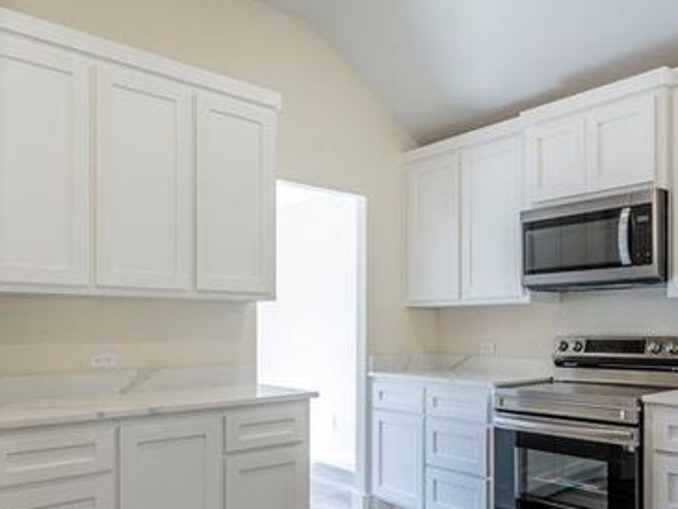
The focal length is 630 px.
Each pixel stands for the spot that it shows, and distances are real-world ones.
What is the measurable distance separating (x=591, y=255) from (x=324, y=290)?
261 cm

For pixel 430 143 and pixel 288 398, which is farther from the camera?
pixel 430 143

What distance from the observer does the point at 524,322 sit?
3.81 metres

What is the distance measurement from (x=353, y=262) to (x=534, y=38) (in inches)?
78.3

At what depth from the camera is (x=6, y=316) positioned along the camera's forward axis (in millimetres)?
2730

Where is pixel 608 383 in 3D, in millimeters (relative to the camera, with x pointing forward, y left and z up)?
(3120, -1443, -691)

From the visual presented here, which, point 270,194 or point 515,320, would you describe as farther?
point 515,320

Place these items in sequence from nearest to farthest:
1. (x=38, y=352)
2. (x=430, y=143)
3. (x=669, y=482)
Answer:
(x=669, y=482) → (x=38, y=352) → (x=430, y=143)

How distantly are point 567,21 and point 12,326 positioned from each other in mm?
2945

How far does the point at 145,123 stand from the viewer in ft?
9.42

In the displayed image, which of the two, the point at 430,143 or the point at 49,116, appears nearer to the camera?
the point at 49,116

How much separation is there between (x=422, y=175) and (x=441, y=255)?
22.3 inches

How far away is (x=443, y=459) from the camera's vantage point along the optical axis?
134 inches

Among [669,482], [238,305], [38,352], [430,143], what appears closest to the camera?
[669,482]

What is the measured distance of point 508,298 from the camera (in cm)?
355

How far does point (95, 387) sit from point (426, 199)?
2305 millimetres

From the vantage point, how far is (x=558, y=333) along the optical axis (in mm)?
3571

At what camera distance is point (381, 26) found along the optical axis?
12.6ft

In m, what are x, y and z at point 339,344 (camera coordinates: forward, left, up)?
(5.03, -0.03, -0.76)

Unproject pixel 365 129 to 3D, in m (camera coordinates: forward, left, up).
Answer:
(4.21, -0.20, 0.77)

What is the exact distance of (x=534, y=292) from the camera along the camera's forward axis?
11.3 feet

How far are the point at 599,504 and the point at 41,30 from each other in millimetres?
2995

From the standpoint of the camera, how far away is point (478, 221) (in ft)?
12.5
